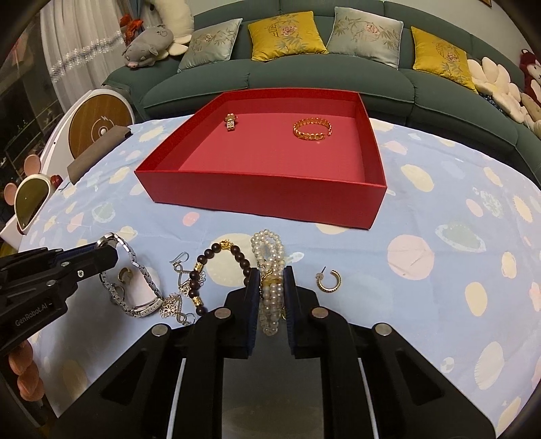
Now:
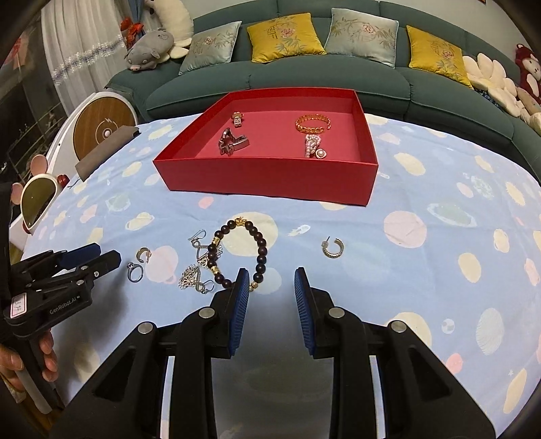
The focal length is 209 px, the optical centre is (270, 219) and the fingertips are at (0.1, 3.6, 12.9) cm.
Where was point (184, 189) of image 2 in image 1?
[169, 202]
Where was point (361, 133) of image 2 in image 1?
[366, 142]
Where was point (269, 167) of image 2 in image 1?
[261, 181]
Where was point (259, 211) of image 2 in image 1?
[247, 233]
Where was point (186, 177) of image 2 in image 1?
[171, 189]
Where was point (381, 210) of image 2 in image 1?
[385, 234]
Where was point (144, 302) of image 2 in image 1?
[127, 326]
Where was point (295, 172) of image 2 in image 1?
[289, 188]
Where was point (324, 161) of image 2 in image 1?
[322, 180]
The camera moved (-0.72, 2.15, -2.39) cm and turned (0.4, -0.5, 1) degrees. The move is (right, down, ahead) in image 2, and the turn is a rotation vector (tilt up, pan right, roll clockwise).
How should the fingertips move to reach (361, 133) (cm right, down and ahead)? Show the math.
Match in image 1: (366, 142)
Lens distortion: too large to triangulate
Depth by eye: about 23.2 cm
Right of the camera: about 11.6 cm
Down from the camera: about -10.9 cm
Offset = (right, down, depth) - fingertips = (11.6, -10.9, 23.2) - (0.1, 3.6, 12.9) = (11.5, -14.5, 10.3) cm
Would closing now pinch that exact spot? no
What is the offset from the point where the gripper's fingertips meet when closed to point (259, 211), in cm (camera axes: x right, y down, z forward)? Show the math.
Match in image 1: (247, 233)
Lens distortion: small
Corrected for the turn = (247, 233) rotated by (-0.4, 0.5, -1) degrees = (249, 235)
Parallax in y = 235 - 211 = 24 px
Pixels from centre = 235 - 219 = 16 px
Depth = (focal length * move down - pixels from centre * move ahead) / parallax = (209 * 2.15 - 16 * (-2.39)) / 24 = (449.35 - (-38.24)) / 24 = 487.59 / 24 = 20.3 cm
Right of the camera = (x - centre x) * depth / focal length = (259 - 270) * 20.3 / 209 = -1.1 cm
Down from the camera = (y - centre y) * depth / focal length = (211 - 219) * 20.3 / 209 = -0.8 cm
Offset = (right, down, depth) - fingertips = (-1.1, -0.8, 20.3) - (0.1, 3.6, 12.9) = (-1.2, -4.4, 7.4) cm
Would closing now pinch that exact spot? no
